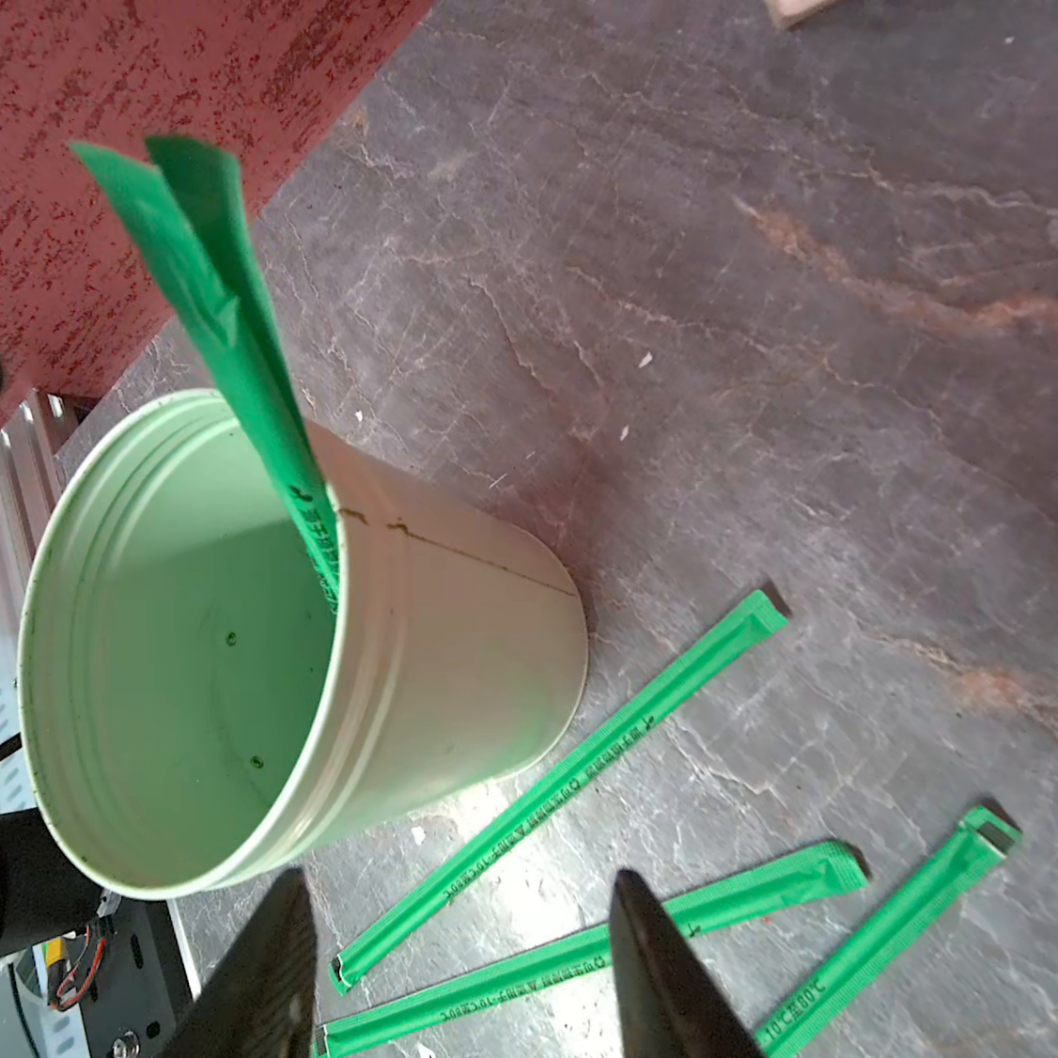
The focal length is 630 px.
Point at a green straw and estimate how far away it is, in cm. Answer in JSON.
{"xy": [754, 620], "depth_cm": 22.3}
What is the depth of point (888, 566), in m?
0.211
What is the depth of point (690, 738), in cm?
23.1
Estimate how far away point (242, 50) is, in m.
0.369
